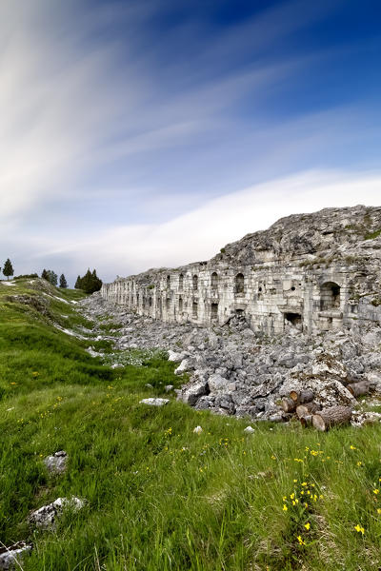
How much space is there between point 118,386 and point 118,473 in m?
5.20

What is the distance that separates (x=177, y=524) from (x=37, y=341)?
12091 mm

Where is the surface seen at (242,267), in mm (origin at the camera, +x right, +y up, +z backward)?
(3711, 1260, -19484)

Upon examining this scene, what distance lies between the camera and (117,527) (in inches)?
118

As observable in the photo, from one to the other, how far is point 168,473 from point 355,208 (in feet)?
131

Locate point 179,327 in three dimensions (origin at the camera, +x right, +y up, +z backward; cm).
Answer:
(-99, -382, -2458)

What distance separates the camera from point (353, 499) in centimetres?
229

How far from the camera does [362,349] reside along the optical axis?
32.5 ft

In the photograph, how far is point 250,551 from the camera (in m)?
2.23

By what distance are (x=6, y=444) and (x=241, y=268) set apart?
16710 mm

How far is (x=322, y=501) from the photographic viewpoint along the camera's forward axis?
96.6 inches

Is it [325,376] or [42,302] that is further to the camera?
[42,302]

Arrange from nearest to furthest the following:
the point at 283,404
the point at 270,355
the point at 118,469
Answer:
1. the point at 118,469
2. the point at 283,404
3. the point at 270,355

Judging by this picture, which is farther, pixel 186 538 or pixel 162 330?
pixel 162 330

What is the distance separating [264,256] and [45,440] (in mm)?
38288

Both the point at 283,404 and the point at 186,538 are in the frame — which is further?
the point at 283,404

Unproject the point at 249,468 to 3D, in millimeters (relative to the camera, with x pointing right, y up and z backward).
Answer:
(733, -2294, -3410)

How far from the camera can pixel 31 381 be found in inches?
357

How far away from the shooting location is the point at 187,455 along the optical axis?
4.80 meters

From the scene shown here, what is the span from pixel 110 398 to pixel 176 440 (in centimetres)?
272

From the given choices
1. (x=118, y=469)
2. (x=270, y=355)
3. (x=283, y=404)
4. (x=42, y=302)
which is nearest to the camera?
(x=118, y=469)

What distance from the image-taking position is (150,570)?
83.4 inches

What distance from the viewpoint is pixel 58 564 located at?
8.38 ft
